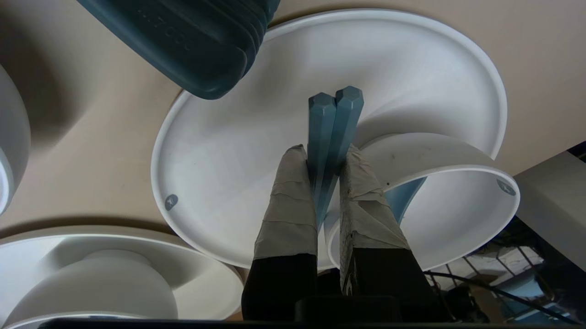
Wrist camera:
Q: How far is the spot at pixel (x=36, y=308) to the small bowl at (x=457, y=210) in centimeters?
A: 28.3
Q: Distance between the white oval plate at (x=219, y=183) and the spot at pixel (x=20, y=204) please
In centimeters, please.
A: 13.1
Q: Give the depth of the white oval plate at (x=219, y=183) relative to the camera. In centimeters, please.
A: 20.3
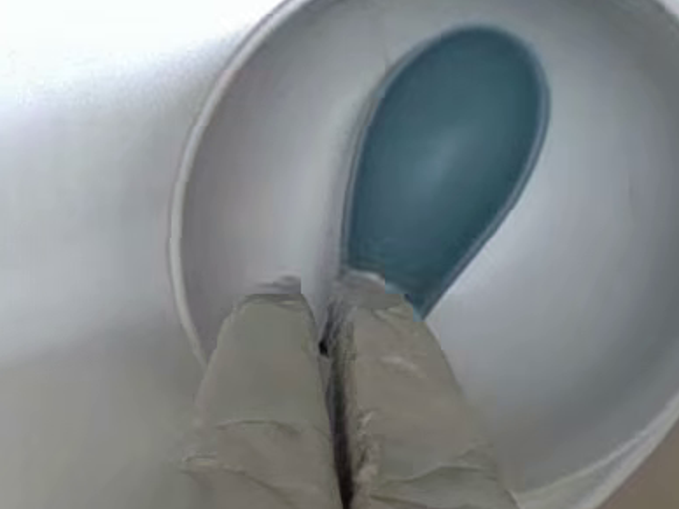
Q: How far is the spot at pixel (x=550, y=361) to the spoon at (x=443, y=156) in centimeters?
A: 5.3
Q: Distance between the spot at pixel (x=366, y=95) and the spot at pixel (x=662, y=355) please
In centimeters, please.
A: 8.3
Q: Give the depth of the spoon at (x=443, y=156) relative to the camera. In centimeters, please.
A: 25.4
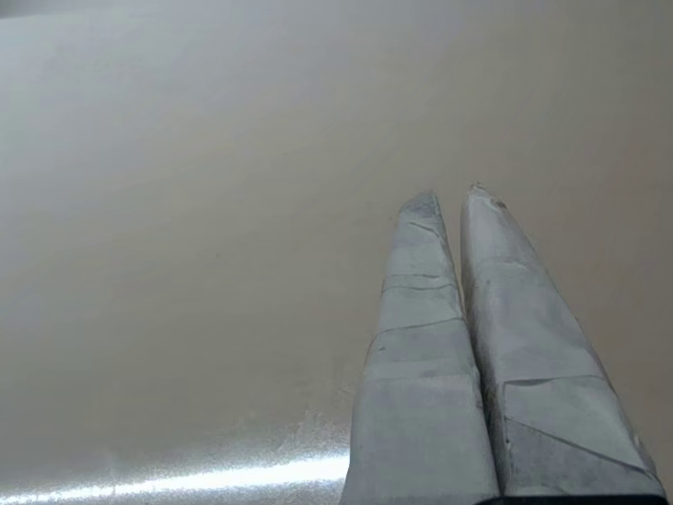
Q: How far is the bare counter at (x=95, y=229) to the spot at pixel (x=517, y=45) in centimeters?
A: 22.9
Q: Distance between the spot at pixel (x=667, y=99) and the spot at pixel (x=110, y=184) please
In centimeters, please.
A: 26.9
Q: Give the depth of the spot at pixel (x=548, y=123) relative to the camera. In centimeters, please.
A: 27.1
